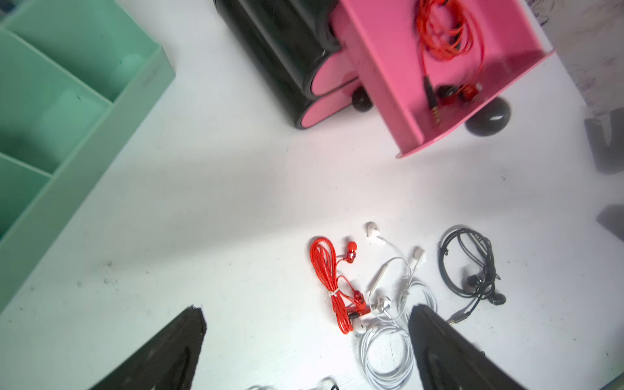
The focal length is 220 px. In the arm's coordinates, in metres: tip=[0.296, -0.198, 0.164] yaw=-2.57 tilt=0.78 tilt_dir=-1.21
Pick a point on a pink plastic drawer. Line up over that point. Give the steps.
Pink plastic drawer: pixel (373, 25)
Where the gripper would land: (279, 284)
Error right in the image ≈ 0.058 m
Error up in the image ≈ 0.194 m
Image right, in the arm's axes = (cos(yaw), sin(yaw)) = (cos(-2.57), sin(-2.57)) = (-0.841, -0.541)
Image up, in the arm's axes = (-sin(yaw), cos(yaw)) = (0.541, -0.841)
Move = error right × image right + error up × image up = 0.058 × (-0.841, -0.541) + 0.194 × (0.541, -0.841) = (0.056, -0.195) m
Goal = tip + move = (0.296, -0.198) + (0.056, -0.195) = (0.352, -0.393) m
Length of the move = √(0.056² + (-0.195)²) = 0.203 m
Lined up before moving (within 0.02 m)? 0.203 ≥ 0.02, so no
